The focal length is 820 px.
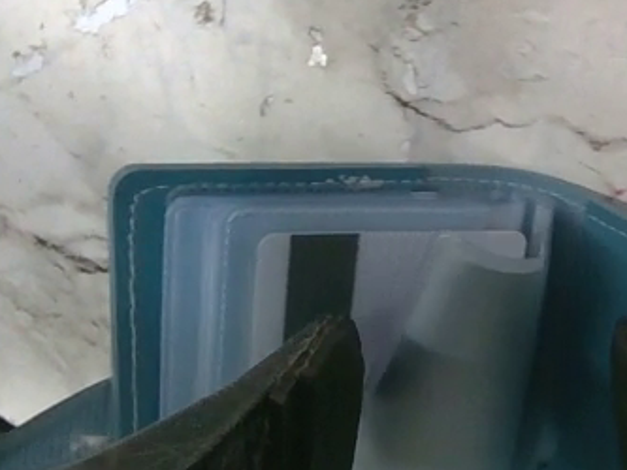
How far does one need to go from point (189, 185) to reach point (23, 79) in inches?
3.84

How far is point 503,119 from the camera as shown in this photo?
0.554 feet

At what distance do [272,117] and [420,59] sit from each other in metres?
0.041

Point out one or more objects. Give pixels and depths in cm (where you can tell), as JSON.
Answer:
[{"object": "credit card", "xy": [317, 271], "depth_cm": 15.8}, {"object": "clear pockets", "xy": [452, 324]}]

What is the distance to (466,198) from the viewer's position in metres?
0.160

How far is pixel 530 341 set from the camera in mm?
165

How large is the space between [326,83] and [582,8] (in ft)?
0.200

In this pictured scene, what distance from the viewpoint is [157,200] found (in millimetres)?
158

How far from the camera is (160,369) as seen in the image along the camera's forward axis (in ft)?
0.548

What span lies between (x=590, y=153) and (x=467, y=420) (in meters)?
0.061

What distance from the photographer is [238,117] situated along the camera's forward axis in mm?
204

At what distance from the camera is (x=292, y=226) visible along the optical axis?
0.505ft

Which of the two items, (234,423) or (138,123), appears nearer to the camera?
(234,423)

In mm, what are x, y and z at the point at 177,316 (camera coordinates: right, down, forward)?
(-24, 15, 164)

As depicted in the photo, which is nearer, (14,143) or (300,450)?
(300,450)

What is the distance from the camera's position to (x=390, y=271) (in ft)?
0.518

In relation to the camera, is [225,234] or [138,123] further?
[138,123]

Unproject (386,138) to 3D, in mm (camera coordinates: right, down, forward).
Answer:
(17, -22, 184)
